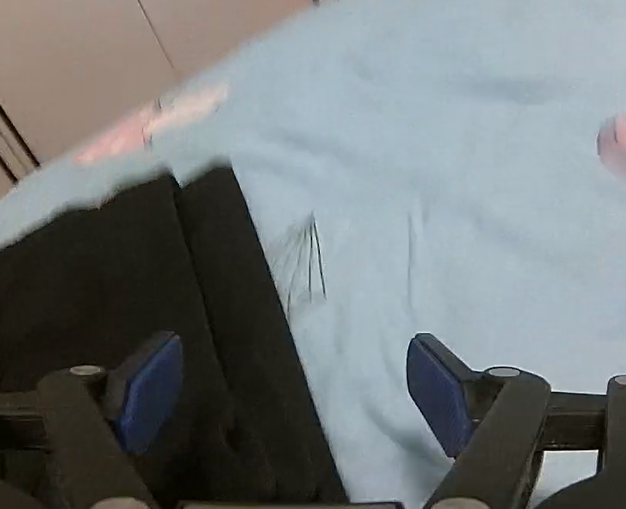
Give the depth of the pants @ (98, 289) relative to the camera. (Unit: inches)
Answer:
9.7
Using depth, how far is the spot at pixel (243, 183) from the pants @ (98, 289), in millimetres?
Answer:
128
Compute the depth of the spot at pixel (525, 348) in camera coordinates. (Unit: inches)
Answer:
8.4
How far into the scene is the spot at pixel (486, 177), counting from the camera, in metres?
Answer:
0.279
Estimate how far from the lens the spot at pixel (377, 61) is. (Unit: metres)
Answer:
0.390
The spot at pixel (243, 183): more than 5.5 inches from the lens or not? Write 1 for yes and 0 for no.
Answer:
1
